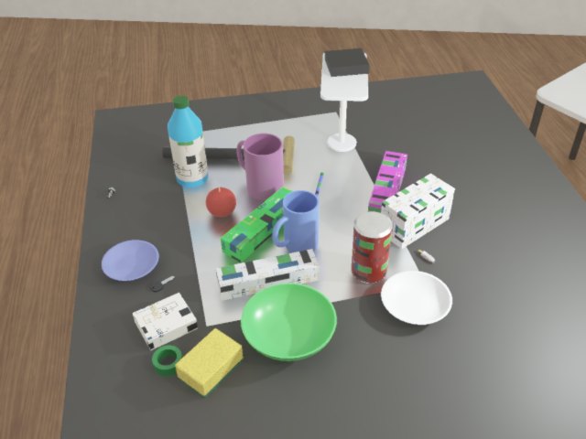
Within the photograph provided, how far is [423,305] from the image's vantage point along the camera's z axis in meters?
1.13

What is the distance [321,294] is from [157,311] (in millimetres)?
282

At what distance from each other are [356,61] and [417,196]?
334mm

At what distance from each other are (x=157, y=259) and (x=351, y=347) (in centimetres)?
39.7

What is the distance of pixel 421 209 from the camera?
120.8 centimetres

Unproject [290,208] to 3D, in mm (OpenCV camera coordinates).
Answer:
(-4, -22, 1231)

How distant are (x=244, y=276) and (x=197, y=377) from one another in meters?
0.21

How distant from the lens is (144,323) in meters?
1.09

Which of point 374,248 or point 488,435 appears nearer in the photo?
point 488,435

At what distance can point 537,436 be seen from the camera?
95.2 centimetres

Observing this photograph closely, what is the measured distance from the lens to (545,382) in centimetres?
102.0

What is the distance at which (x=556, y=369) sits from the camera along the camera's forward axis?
1037 millimetres

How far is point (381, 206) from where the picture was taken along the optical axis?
1277 millimetres

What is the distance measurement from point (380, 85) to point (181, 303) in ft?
2.84

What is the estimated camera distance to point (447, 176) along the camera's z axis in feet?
4.61

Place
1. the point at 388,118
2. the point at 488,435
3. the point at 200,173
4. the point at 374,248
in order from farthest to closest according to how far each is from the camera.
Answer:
the point at 388,118
the point at 200,173
the point at 374,248
the point at 488,435

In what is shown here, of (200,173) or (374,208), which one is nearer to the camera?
(374,208)

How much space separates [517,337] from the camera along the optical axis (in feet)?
3.56

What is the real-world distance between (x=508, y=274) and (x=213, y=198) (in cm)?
57.8

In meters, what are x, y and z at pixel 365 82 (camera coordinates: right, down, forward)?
(0.151, -0.284, 1.345)

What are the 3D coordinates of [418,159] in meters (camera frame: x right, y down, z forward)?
(0.282, -0.134, 1.453)

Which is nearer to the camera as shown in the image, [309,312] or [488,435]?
[488,435]

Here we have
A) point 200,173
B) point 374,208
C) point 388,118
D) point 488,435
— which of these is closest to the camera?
point 488,435
